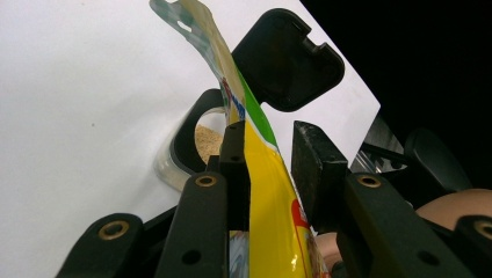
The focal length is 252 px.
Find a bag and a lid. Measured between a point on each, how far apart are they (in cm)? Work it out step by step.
Bag: pixel (261, 173), depth ≈ 8.0 cm
Lid: pixel (287, 61), depth ≈ 18.2 cm
Difference in the image plane ≈ 7.2 cm
Depth difference = 18.2 − 8.0 = 10.2 cm
Distance = √(difference in the image plane² + depth difference²) = √(7.2² + 10.2²) = 12.5 cm
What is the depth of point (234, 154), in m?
0.09
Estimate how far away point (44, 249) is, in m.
0.19
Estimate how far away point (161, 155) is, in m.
0.24
